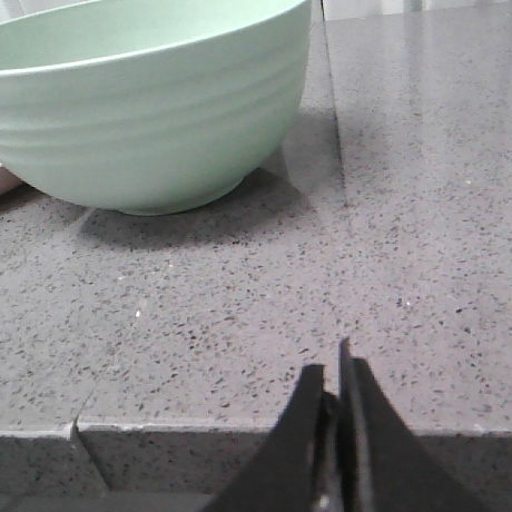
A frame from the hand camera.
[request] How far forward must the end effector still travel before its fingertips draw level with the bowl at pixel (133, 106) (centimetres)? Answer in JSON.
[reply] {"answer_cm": 13.4}
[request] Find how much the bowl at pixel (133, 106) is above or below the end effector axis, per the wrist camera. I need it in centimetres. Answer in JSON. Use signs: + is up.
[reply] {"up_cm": 4.8}
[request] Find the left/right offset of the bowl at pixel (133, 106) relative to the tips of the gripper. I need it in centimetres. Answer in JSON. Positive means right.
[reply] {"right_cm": -8.3}
